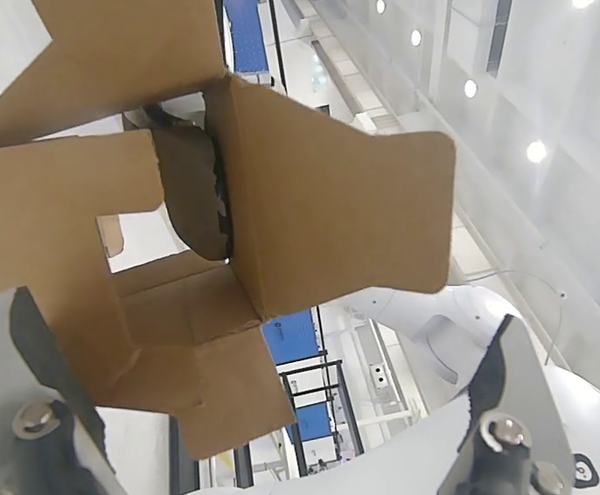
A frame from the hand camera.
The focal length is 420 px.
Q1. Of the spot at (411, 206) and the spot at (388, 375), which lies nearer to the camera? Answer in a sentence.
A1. Of the spot at (411, 206) and the spot at (388, 375), the one in front from the camera's view is the spot at (411, 206).

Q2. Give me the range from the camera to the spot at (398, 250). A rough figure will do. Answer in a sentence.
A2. Seen from the camera, the spot at (398, 250) lies at a depth of 10 cm.

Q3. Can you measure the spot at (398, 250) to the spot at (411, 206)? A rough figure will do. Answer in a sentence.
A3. The real-world distance between the spot at (398, 250) and the spot at (411, 206) is approximately 1 cm.

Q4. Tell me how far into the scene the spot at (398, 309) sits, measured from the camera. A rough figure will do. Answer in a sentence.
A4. The estimated depth of the spot at (398, 309) from the camera is 58 cm.

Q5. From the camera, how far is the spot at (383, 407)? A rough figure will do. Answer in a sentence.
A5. The image puts the spot at (383, 407) at a depth of 512 cm.

